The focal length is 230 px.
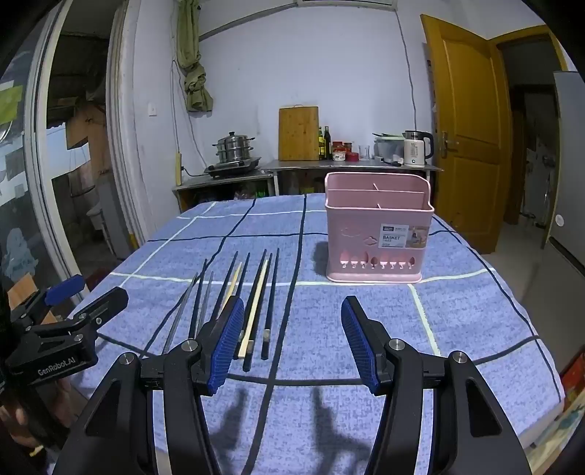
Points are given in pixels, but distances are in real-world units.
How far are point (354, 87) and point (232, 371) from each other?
6.172 feet

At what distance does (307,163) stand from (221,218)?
1.032m

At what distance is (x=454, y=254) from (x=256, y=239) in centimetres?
38.8

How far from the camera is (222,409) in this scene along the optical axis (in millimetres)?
155

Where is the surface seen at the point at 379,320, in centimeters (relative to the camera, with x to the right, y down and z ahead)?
(10.3, 8.7, 23.7)

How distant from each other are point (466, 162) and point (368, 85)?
0.946 meters

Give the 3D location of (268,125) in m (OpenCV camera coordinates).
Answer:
(-0.176, -0.964, 1.609)

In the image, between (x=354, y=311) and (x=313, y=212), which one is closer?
(x=354, y=311)

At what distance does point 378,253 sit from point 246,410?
0.798ft

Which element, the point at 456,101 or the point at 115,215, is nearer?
the point at 456,101

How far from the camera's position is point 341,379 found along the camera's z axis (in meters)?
0.176

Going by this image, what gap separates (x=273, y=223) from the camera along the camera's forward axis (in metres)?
0.529

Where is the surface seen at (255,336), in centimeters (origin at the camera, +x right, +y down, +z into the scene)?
(-3.9, 10.1, 23.7)

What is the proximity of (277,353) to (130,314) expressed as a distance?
0.236 meters

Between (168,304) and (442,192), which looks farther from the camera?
(442,192)

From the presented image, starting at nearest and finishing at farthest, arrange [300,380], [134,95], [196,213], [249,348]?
[300,380] → [249,348] → [196,213] → [134,95]

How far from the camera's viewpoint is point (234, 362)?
205mm

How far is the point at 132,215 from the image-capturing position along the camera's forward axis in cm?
119.0

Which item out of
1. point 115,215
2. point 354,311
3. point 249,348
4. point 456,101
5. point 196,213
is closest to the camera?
point 354,311

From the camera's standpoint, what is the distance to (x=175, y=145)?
1359 mm

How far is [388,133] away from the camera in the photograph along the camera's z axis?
1.501 meters

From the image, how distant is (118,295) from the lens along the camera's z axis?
0.131 metres

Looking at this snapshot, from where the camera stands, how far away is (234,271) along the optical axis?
360 mm
